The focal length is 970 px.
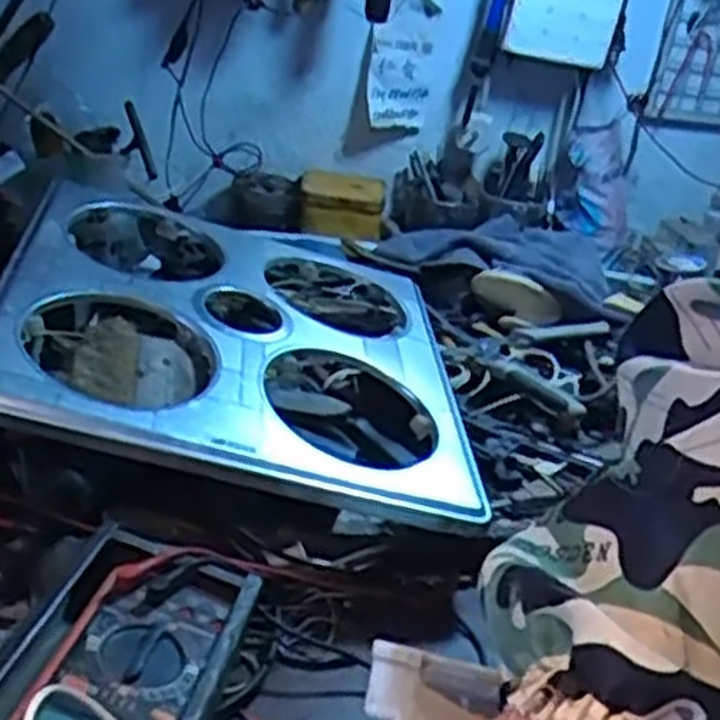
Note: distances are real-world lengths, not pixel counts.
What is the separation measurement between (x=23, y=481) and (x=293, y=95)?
1.993 feet

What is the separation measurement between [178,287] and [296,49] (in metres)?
0.46

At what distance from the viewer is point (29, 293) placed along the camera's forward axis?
665mm

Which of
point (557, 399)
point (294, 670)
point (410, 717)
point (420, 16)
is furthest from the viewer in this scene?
point (420, 16)

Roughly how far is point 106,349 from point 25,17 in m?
0.50

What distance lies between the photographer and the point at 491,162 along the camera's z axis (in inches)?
46.12

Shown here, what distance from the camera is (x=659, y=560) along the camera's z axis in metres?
0.31

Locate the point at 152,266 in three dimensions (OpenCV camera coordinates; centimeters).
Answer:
(-21.5, -9.7, 99.4)

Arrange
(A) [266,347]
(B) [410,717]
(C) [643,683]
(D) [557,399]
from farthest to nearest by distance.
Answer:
(D) [557,399]
(A) [266,347]
(B) [410,717]
(C) [643,683]

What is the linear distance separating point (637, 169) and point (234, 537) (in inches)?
31.20

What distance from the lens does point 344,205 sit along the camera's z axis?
1.09 m

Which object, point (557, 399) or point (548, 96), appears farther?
point (548, 96)

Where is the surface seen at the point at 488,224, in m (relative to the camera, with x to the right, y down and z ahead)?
(0.145, -0.154, 1.101)

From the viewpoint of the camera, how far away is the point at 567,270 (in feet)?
3.21

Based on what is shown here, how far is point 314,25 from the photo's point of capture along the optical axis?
108.9 centimetres

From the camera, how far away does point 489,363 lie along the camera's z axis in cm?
86.1

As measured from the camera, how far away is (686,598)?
0.30 metres

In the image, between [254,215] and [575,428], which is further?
[254,215]

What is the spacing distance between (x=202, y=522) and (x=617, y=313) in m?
0.49

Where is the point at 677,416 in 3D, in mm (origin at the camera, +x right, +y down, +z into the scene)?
(119, 21, 374)

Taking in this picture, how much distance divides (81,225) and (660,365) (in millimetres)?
592

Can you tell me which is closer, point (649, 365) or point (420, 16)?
point (649, 365)

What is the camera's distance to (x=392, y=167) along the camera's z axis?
1166 millimetres
